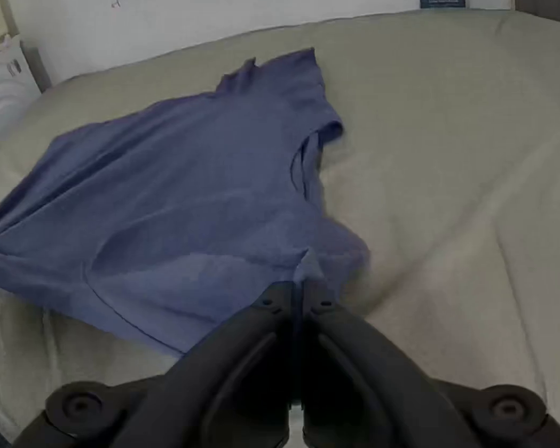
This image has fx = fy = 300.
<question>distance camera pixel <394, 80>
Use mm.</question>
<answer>~417 mm</answer>
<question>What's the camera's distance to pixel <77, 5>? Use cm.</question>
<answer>~90.4 cm</answer>
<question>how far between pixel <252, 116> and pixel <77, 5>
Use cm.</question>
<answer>~127.2 cm</answer>
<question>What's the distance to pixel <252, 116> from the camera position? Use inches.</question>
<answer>~15.7 in</answer>
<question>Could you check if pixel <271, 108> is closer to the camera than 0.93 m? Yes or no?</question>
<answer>Yes</answer>
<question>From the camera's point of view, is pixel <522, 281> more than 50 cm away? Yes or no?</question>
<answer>No</answer>
